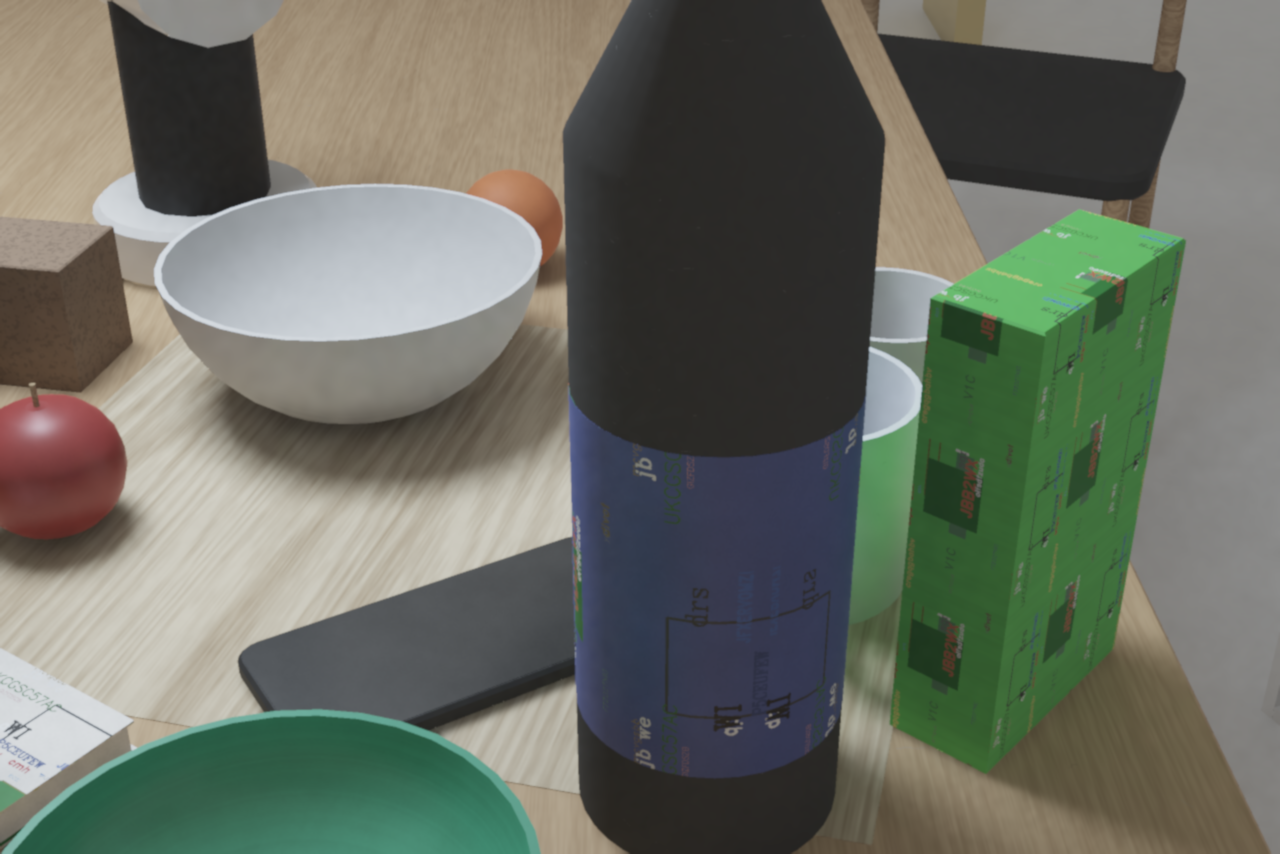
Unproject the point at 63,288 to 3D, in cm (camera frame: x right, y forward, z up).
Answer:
(-27.3, 78.2, 6.5)

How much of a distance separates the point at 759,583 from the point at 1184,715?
0.212 metres

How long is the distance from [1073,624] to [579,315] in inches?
9.27

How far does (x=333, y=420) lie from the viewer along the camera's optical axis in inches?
29.83

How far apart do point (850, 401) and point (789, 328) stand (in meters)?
0.040

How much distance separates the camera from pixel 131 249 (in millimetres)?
901

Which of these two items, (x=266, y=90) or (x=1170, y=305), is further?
(x=266, y=90)

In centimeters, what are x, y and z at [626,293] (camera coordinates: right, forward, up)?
(-0.4, 43.8, 3.5)

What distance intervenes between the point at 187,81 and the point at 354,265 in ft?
0.441

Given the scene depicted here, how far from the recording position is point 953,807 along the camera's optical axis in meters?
0.556

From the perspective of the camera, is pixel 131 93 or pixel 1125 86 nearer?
pixel 131 93

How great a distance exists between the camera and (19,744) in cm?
56.2

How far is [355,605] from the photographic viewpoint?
0.655 meters

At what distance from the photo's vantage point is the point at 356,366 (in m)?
0.714

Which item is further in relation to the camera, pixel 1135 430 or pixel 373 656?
pixel 373 656

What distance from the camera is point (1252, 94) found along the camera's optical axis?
133.62 inches

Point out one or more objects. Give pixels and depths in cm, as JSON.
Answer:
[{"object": "phone", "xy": [429, 646], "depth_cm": 61.9}, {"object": "box", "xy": [1028, 478], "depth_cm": 51.1}]

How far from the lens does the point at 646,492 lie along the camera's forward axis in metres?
0.464
